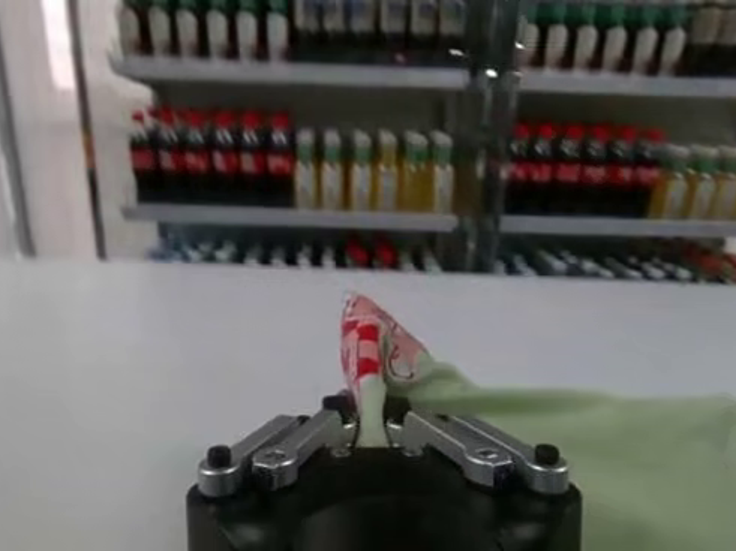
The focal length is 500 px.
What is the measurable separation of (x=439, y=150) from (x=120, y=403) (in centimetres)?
110.5

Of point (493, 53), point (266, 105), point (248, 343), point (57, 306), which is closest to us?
point (248, 343)

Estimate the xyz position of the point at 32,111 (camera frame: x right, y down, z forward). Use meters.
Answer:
(-1.231, -0.601, 1.731)

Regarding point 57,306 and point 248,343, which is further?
point 57,306

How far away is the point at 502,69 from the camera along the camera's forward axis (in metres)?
1.138

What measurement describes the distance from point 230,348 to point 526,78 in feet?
3.640

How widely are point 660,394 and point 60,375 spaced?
0.464 m

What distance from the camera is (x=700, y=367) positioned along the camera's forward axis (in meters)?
0.438

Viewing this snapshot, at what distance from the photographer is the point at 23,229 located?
1812mm

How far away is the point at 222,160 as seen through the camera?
1251 mm

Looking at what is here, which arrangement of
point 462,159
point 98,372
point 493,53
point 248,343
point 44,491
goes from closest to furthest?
point 44,491 → point 98,372 → point 248,343 → point 493,53 → point 462,159

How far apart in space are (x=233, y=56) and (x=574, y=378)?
3.768 feet

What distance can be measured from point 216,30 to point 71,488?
118.7 cm

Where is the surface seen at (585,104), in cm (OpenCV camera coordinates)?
(66.4, -52.5, 156.3)

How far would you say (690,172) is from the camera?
1.356 m

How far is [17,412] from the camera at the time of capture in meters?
0.318

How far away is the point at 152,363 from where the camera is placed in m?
0.389

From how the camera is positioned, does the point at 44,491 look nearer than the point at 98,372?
Yes

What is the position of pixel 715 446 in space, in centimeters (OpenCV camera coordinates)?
(22.0, 10.9, 32.4)

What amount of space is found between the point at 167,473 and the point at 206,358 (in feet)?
0.440

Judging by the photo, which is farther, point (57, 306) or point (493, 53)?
point (493, 53)

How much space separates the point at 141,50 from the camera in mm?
1195

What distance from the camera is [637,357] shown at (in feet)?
1.484
